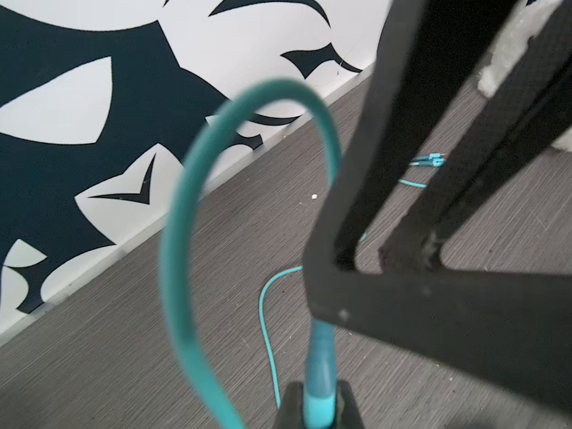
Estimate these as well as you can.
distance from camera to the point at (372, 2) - 49.0 centimeters.
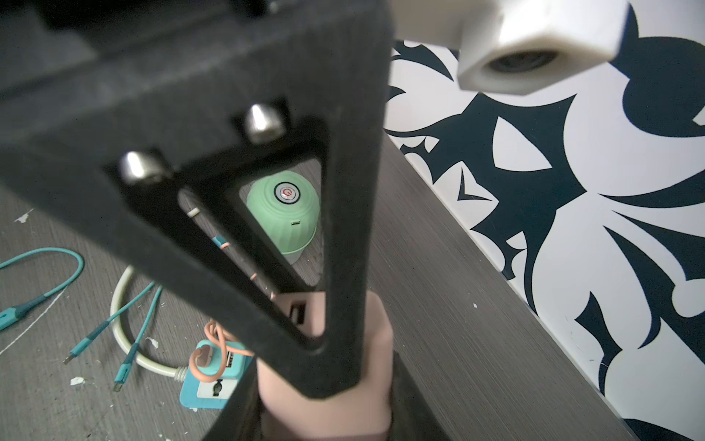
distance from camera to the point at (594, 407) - 38.6 centimeters.
